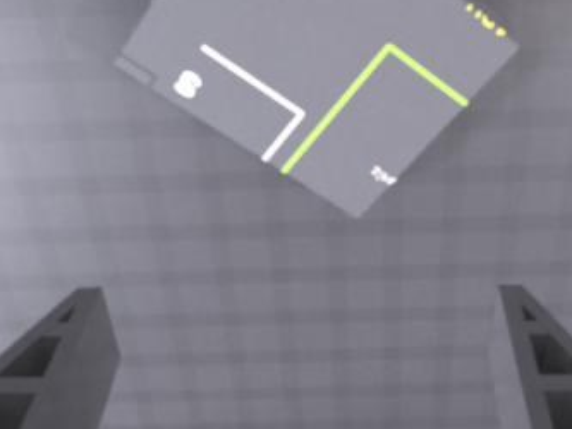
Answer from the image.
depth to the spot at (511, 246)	0.352 m
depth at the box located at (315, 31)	0.275 m
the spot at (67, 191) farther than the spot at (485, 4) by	0.063 m
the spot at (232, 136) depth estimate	0.301 m
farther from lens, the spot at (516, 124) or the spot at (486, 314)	the spot at (486, 314)
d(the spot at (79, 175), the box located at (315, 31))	0.132 m
